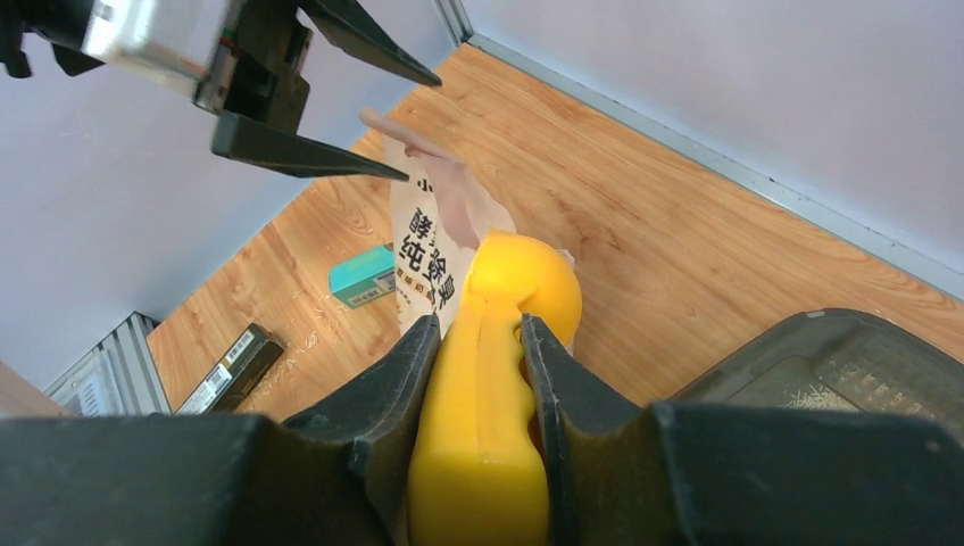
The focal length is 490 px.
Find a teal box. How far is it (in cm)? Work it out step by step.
Position in the image: (363, 275)
Edge pixels: (356, 257), (374, 298)
Size in the image = √((374 − 356)² + (298 − 257)²) = 45 px
Physical size ≈ 5.8 cm
Distance = focal length × physical size ÷ size in the image = 490 × 5.8 ÷ 45 = 63.2 cm
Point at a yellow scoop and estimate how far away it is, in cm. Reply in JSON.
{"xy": [476, 472], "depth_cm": 8.0}
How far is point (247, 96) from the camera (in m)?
0.27
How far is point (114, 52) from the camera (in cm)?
16.8
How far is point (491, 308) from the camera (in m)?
0.16
